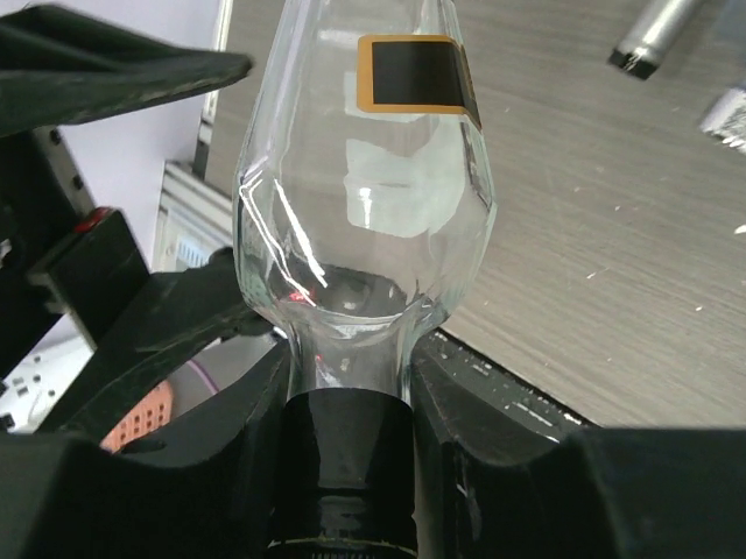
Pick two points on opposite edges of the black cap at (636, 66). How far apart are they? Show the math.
True span ≈ 2.6 cm
Edge pixels: (611, 55), (652, 74)
Span in the image = sqrt((652 - 611)^2 + (74 - 55)^2) = 45 px
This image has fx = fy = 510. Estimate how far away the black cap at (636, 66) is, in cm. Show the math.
Distance from the camera = focal length * true span / span in the image = 510 * 2.6 / 45 = 29.5 cm
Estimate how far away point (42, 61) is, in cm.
16.1
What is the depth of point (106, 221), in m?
0.22
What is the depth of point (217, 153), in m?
0.68
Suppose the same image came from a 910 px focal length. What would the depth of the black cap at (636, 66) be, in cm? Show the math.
Distance from the camera = focal length * true span / span in the image = 910 * 2.6 / 45 = 52.6 cm
